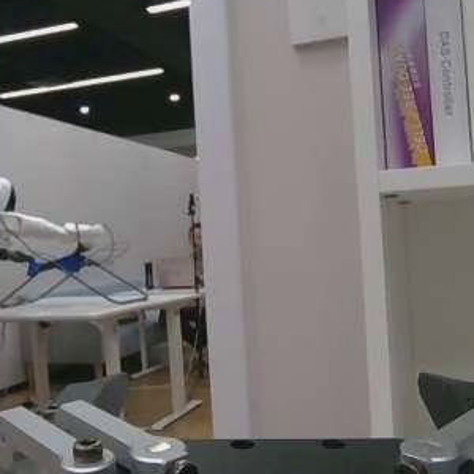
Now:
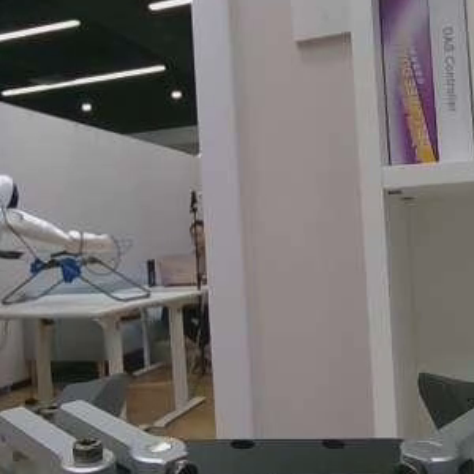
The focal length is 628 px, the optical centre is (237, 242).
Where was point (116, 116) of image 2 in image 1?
[114, 118]
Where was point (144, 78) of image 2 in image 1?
[142, 80]
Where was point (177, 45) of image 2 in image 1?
[175, 47]
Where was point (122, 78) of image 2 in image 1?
[120, 80]
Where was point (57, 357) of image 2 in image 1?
[55, 360]
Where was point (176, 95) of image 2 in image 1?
[174, 97]
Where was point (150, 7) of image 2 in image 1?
[148, 9]
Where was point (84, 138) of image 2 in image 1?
[82, 140]
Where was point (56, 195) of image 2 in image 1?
[53, 197]
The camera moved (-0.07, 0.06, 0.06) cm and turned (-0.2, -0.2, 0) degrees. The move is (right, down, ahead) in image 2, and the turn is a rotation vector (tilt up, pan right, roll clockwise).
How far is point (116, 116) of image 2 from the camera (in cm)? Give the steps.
Same point in image 1: (114, 118)
Lens distortion: small
Without the rotation = (114, 118) rotated by (0.2, 0.2, 0) degrees = (116, 116)
Shift in x = 116 - 116 = 0 px, too small to triangulate
Depth by eye: about 710.4 cm
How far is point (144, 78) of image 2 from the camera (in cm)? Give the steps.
Same point in image 1: (142, 80)
Lens distortion: small
Without the rotation = (142, 80) rotated by (0.2, 0.2, 0) degrees = (144, 78)
Shift in x = 144 - 144 = 0 px, too small to triangulate
Depth by eye: about 696.1 cm
